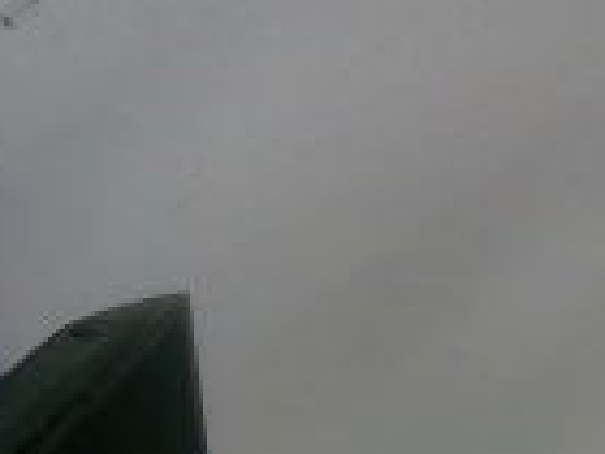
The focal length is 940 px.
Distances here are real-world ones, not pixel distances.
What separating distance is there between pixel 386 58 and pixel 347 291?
0.176 ft

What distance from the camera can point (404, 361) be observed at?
8.62 inches

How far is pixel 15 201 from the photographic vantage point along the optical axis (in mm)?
232

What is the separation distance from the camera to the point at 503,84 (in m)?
0.21

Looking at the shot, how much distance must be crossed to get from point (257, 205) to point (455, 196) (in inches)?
1.78

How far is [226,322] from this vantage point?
226mm

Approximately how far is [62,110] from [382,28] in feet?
0.24

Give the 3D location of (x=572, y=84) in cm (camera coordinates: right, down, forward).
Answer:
(6.0, -3.2, 20.4)

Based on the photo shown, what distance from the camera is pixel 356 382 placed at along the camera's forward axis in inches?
8.74

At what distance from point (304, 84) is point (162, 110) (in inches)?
1.28

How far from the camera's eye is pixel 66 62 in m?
0.23

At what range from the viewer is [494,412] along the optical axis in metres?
0.22

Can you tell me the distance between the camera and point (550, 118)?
0.21 metres

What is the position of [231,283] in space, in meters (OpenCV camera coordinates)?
(-0.015, 0.013, 0.225)

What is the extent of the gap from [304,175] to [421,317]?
0.138 feet

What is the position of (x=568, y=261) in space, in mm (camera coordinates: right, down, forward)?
(61, 8, 209)

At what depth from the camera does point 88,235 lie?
23.0 cm

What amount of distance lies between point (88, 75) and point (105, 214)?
0.101ft
